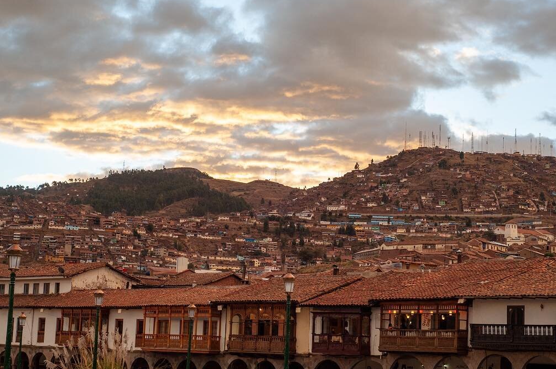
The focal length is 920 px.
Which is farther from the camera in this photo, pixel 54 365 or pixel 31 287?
pixel 31 287

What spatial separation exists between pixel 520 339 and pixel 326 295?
44.5 ft

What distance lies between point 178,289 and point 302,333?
42.3 feet

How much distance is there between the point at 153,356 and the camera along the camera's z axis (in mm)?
55957

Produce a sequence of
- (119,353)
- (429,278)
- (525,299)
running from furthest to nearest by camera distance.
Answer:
(429,278) → (525,299) → (119,353)

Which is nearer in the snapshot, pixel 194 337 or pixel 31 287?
pixel 194 337

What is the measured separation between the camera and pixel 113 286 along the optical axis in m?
68.0

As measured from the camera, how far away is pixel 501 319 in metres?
40.0

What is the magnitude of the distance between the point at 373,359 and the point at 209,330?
11449 millimetres

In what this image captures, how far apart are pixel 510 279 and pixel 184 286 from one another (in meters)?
28.3

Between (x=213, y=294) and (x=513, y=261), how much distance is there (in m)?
17.9

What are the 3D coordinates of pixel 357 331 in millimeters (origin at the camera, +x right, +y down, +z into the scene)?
(3987, 7381, 46337)

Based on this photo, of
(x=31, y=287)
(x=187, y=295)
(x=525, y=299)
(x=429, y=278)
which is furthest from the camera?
(x=31, y=287)

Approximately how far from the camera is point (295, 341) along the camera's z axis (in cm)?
4873

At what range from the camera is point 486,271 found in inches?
1798

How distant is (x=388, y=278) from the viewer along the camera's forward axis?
169ft

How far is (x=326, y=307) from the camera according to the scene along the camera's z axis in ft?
156

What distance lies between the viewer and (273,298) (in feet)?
162

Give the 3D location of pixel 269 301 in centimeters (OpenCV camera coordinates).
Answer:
(-44, 628, 4941)

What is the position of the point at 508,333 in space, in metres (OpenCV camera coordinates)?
(9.60, 6.25, 38.67)

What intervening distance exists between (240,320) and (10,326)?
29.3 m

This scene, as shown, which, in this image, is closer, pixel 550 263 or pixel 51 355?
pixel 550 263

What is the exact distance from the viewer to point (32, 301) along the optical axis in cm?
6387
